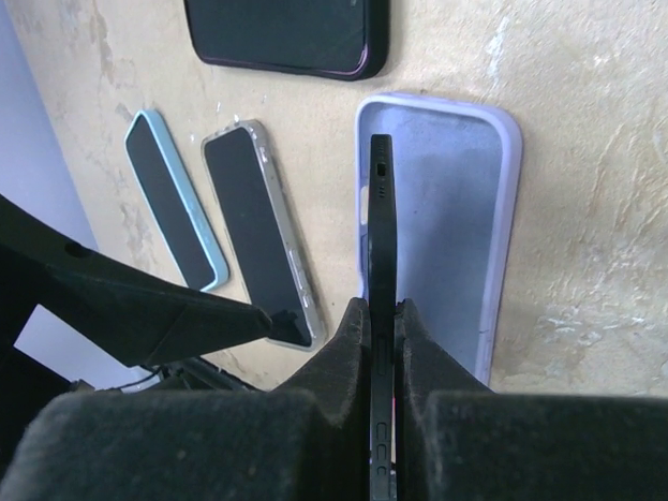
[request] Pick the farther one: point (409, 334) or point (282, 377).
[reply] Point (282, 377)
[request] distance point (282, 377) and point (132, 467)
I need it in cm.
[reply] 36.4 cm
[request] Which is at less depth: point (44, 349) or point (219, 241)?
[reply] Point (219, 241)
